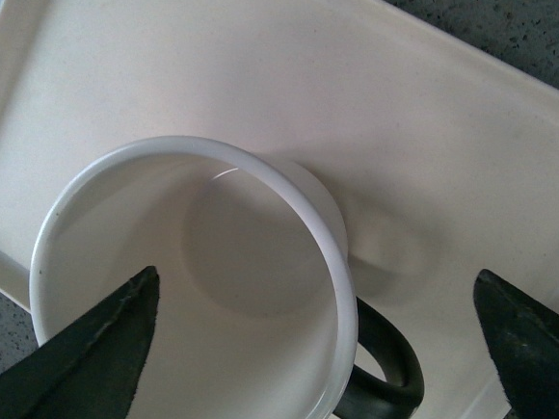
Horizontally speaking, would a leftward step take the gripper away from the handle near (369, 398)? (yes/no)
yes

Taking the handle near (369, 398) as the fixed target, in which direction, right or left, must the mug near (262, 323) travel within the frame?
right

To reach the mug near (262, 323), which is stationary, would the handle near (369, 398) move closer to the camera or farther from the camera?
farther

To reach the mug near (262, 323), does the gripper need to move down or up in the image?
down

